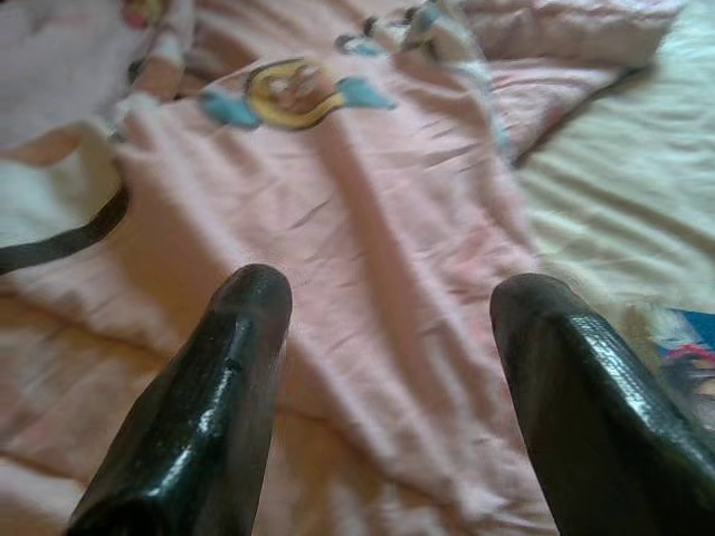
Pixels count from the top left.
Could you tell me how far apart pixel 625,146 and pixel 191,218 really are, in cm?
Answer: 40.3 cm.
Is pixel 73,53 out past 20 cm from the camera? Yes or no?
Answer: Yes.
Check whether the distance from the camera to pixel 213,146 is below 50 cm. Yes or no?
Answer: Yes.
Estimate depth: pixel 584,290. Give it in cm.
Answer: 30.1 cm.
Could you estimate how far pixel 625,146 is from the camera, in cm?
Answer: 42.1 cm.
